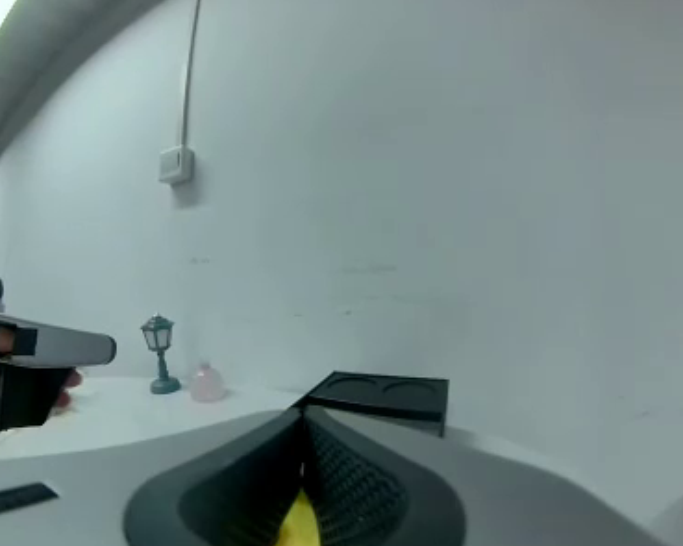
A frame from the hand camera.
> How far would I have to move to get from the box @ (380, 397) to the spot at pixel (178, 195) in a straight line?
~699 millimeters
> How far is the spot at pixel (509, 347) away from the spot at pixel (208, 89)?
~970 millimeters
> So how far away from us is the spot at pixel (173, 235) in this picture?
~675 millimeters
> What's the distance to the spot at pixel (178, 195) from the camera position?
~672 millimeters
> What's the distance from my viewpoint to the box @ (380, 397)?
~393 millimeters
